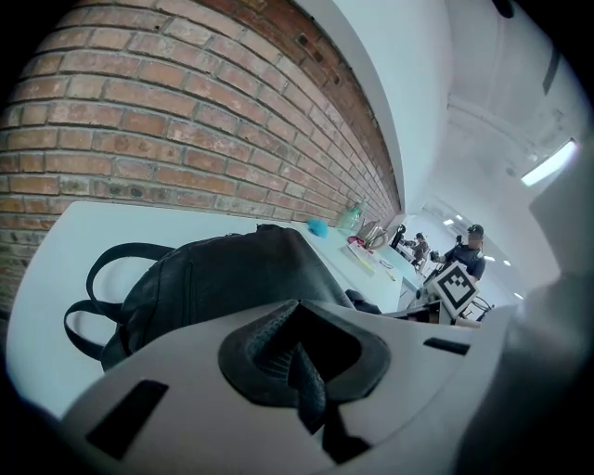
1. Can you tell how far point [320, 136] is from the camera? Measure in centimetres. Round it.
49
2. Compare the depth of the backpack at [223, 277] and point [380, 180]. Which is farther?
point [380, 180]
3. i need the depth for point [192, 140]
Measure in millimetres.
270
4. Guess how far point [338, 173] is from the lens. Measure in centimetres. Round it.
70
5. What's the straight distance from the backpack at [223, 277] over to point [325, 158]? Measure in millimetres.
617
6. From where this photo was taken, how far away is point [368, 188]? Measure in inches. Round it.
40
